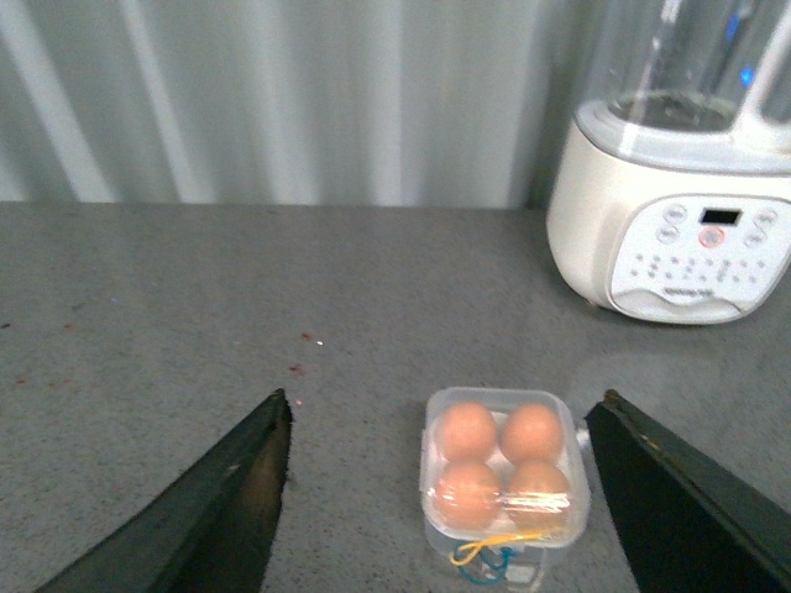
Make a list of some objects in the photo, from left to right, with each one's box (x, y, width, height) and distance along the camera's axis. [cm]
1. clear plastic egg container: [420, 388, 170, 165]; 29.2 cm
2. brown egg: [433, 461, 68, 70]; 29.1 cm
3. brown egg: [436, 400, 61, 61]; 33.1 cm
4. yellow rubber band: [449, 530, 107, 37]; 29.8 cm
5. blue rubber band: [459, 547, 54, 39]; 29.5 cm
6. brown egg: [501, 403, 63, 62]; 32.9 cm
7. brown egg: [504, 461, 66, 69]; 29.5 cm

